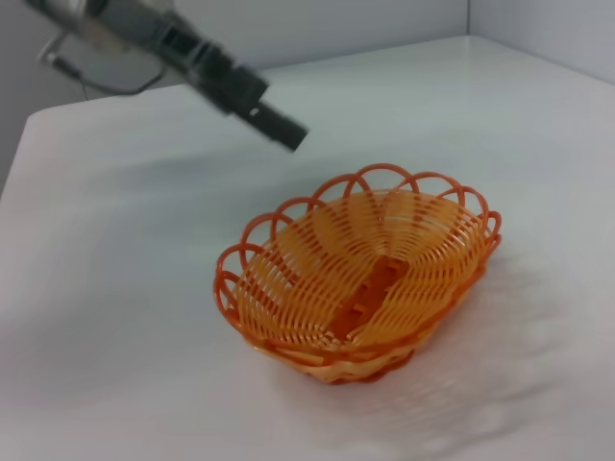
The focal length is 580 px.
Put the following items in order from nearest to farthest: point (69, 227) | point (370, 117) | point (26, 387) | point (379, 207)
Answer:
point (26, 387), point (379, 207), point (69, 227), point (370, 117)

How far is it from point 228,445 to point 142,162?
1.111 feet

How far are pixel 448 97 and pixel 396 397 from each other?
41.1 centimetres

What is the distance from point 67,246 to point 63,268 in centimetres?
3.0

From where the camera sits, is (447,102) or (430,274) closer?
(430,274)

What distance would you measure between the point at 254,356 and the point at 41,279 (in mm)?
164

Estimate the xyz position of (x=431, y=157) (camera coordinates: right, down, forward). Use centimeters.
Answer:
(9.3, -5.9, 46.1)

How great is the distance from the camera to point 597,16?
600 mm

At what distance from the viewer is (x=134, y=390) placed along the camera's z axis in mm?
268

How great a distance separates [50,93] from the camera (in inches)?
33.73

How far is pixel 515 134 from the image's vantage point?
486 mm

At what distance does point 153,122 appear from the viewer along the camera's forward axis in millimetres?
616

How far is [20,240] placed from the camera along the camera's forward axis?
41.0 cm

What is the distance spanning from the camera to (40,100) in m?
0.857

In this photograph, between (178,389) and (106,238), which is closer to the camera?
(178,389)

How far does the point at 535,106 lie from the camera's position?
1.769 ft

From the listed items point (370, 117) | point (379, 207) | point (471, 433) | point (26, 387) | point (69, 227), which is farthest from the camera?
point (370, 117)

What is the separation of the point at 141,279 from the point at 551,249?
23.9 cm

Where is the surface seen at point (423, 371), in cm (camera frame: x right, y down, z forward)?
(4.9, 6.2, 26.0)

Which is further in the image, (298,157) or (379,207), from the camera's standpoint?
(298,157)

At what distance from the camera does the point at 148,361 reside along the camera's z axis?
0.284 m

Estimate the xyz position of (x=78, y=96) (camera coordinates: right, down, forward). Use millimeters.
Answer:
(-348, -201, 868)

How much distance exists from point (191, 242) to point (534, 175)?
0.800 feet
